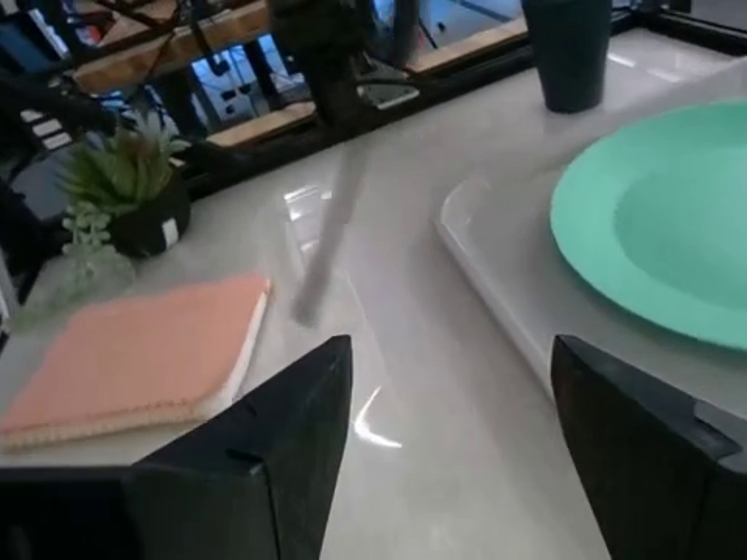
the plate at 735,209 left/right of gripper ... right
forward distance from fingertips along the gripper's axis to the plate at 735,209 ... 21.7cm
